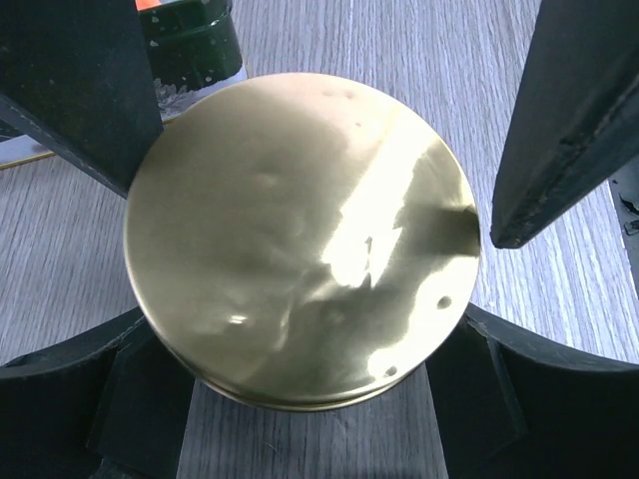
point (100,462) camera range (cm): 8
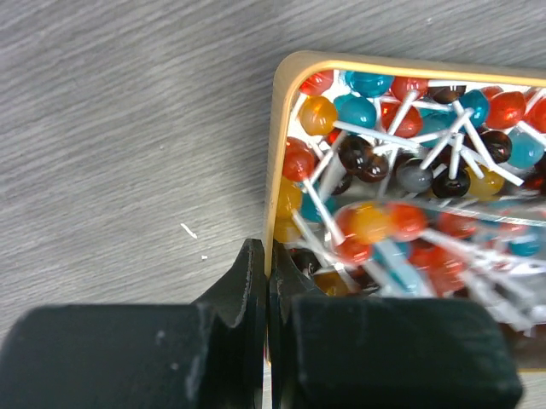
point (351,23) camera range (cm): 14
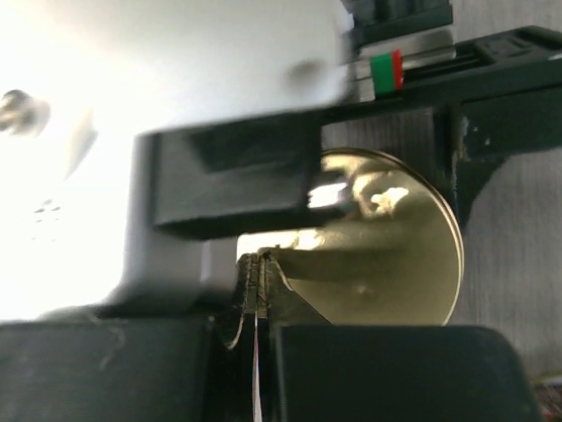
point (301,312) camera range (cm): 9
